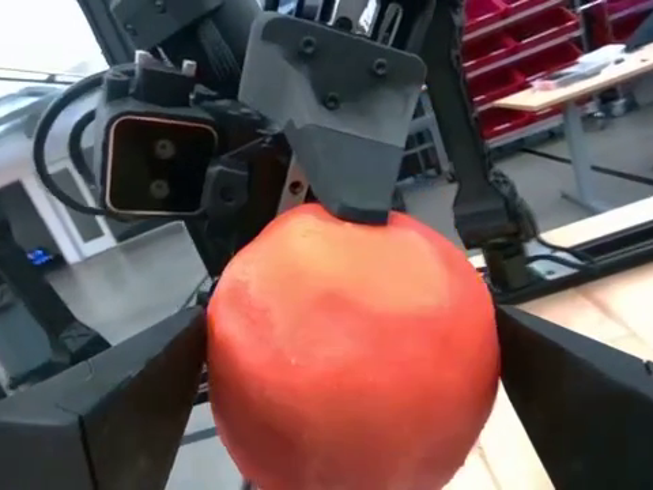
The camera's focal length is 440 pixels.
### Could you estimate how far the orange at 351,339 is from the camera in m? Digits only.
0.08

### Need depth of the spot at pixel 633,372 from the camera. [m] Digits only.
0.07

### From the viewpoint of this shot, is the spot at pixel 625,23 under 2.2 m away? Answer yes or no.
no

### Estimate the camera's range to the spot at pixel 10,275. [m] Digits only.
0.59

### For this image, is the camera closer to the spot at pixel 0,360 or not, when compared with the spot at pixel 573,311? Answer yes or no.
no

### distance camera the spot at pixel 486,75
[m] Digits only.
3.62

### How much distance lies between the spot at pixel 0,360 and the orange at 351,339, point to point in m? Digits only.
3.92

